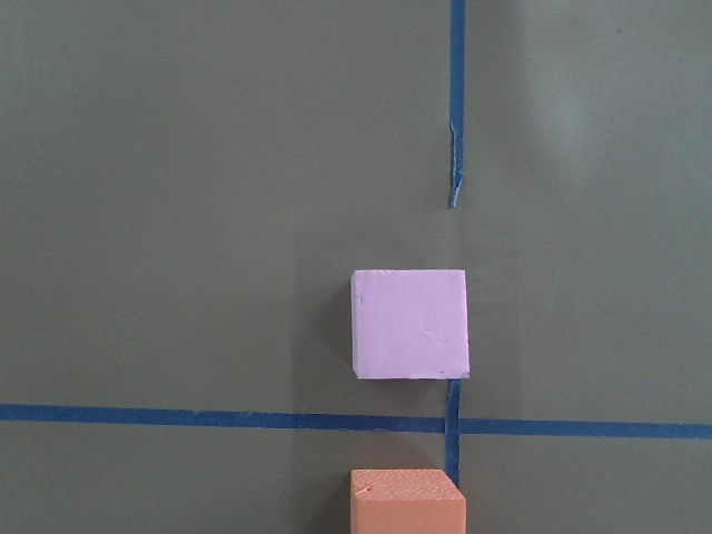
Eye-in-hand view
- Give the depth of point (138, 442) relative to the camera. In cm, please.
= 32.5
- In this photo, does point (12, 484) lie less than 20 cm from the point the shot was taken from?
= nope
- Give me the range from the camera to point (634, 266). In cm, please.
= 35.5
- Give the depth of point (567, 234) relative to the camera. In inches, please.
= 14.0
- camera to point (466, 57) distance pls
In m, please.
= 0.364
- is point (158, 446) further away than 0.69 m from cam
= nope
